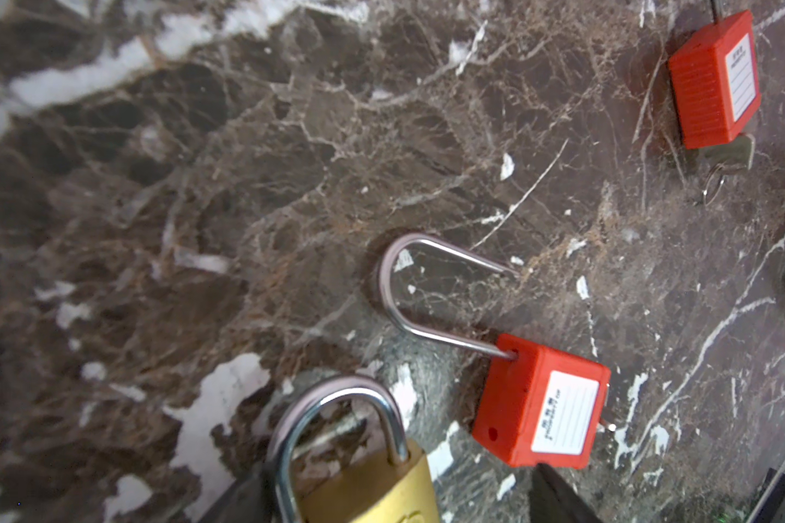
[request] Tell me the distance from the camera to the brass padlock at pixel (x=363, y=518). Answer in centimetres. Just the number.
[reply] 9.6
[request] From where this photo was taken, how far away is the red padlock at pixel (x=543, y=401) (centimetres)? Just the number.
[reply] 12.6
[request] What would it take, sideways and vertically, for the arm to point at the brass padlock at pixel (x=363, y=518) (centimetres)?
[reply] left by 0.8, down by 0.9
